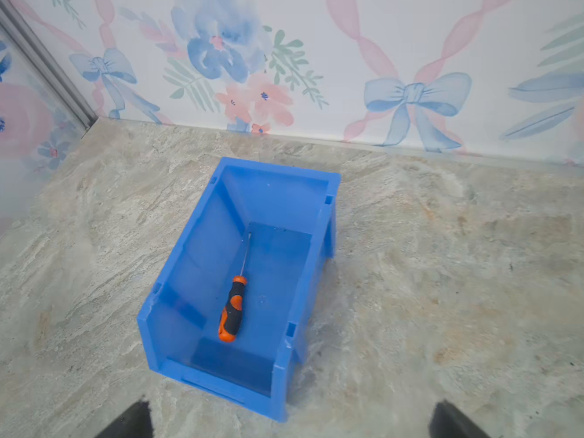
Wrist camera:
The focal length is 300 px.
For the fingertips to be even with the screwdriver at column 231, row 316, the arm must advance 0.23 m.
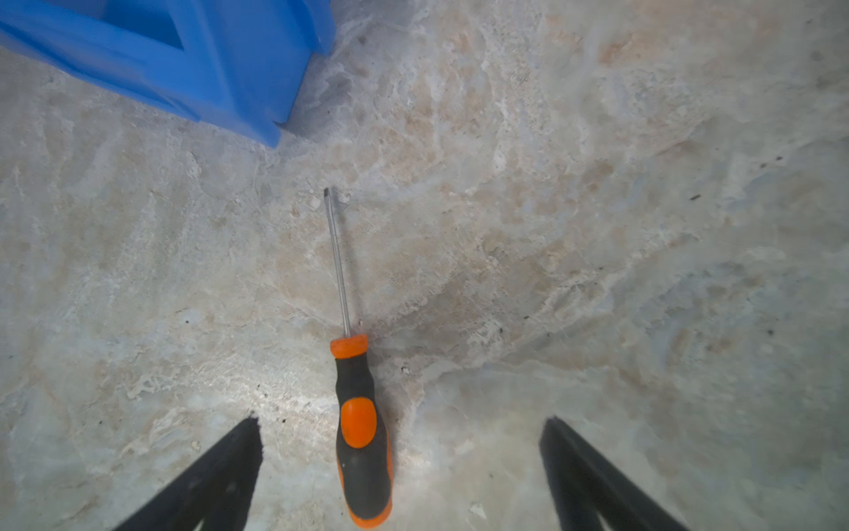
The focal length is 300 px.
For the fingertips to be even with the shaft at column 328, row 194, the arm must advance 0.09 m.
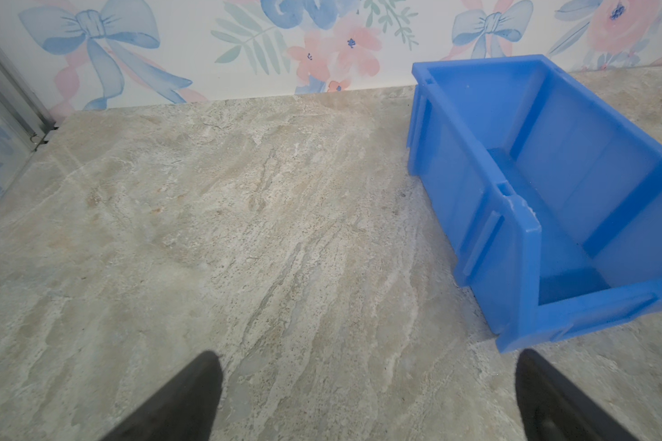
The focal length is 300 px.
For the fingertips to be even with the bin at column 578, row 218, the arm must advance 0.20 m.
